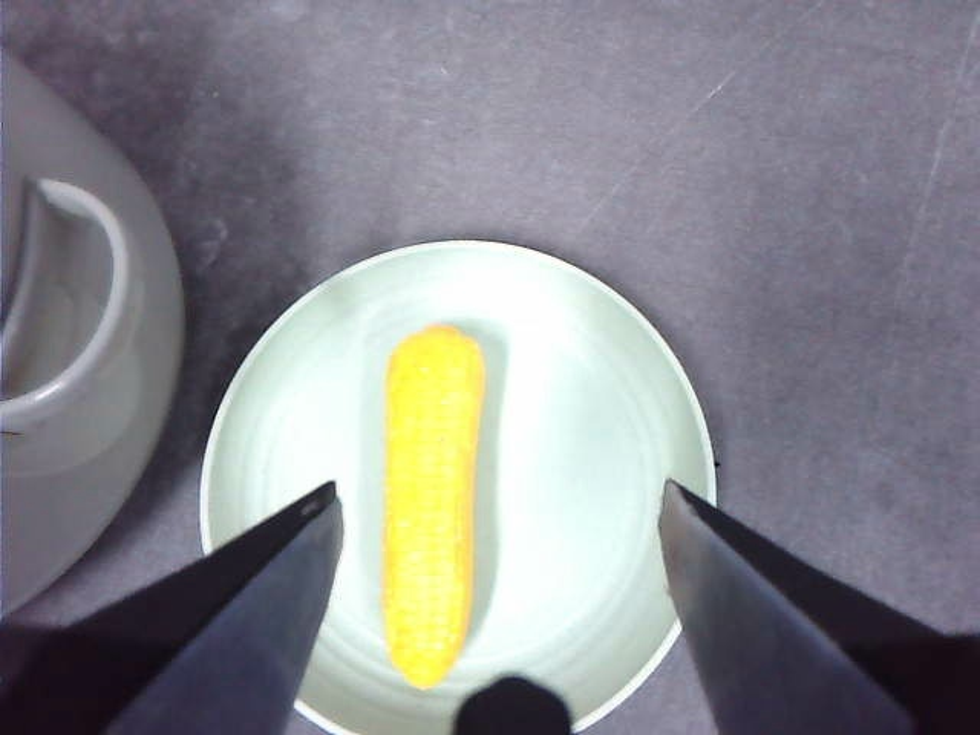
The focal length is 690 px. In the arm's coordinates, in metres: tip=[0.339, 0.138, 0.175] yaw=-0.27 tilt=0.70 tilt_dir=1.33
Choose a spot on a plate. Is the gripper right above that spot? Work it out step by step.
Plate: pixel (613, 398)
Going straight down, the gripper lands at: (506, 552)
Error right in the picture ≈ 0.044 m
Error up in the picture ≈ 0.064 m
Picture right, in the arm's axes = (cos(yaw), sin(yaw)) = (cos(-0.27), sin(-0.27)) = (0.964, -0.267)
Picture up, in the arm's axes = (-sin(yaw), cos(yaw)) = (0.267, 0.964)
Move = error right * picture right + error up * picture up = 0.044 * (0.964, -0.267) + 0.064 * (0.267, 0.964) = (0.060, 0.050) m
Goal = tip + move = (0.339, 0.138) + (0.060, 0.050) = (0.399, 0.188) m
Distance to move = sqrt(0.060^2 + 0.050^2) = 0.078 m
Lined up (within 0.02 m)? 0.078 >= 0.02, so no
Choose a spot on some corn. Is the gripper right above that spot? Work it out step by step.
Corn: pixel (431, 498)
Going straight down, the gripper lands at: (506, 552)
Error right in the picture ≈ -0.029 m
Error up in the picture ≈ 0.017 m
Picture right, in the arm's axes = (cos(yaw), sin(yaw)) = (cos(-0.27), sin(-0.27)) = (0.964, -0.267)
Picture up, in the arm's axes = (-sin(yaw), cos(yaw)) = (0.267, 0.964)
Move = error right * picture right + error up * picture up = -0.029 * (0.964, -0.267) + 0.017 * (0.267, 0.964) = (-0.023, 0.024) m
Goal = tip + move = (0.339, 0.138) + (-0.023, 0.024) = (0.316, 0.162) m
Distance to move = sqrt((-0.023)^2 + 0.024^2) = 0.033 m
Lined up (within 0.02 m)? 0.033 >= 0.02, so no
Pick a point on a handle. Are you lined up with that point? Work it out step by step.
Handle: pixel (62, 307)
Going straight down, the gripper lands at: (506, 552)
Error right in the picture ≈ -0.129 m
Error up in the picture ≈ 0.060 m
Picture right, in the arm's axes = (cos(yaw), sin(yaw)) = (cos(-0.27), sin(-0.27)) = (0.964, -0.267)
Picture up, in the arm's axes = (-sin(yaw), cos(yaw)) = (0.267, 0.964)
Move = error right * picture right + error up * picture up = -0.129 * (0.964, -0.267) + 0.060 * (0.267, 0.964) = (-0.108, 0.092) m
Goal = tip + move = (0.339, 0.138) + (-0.108, 0.092) = (0.231, 0.230) m
Distance to move = sqrt((-0.108)^2 + 0.092^2) = 0.142 m
Lined up (within 0.02 m)? 0.142 >= 0.02, so no
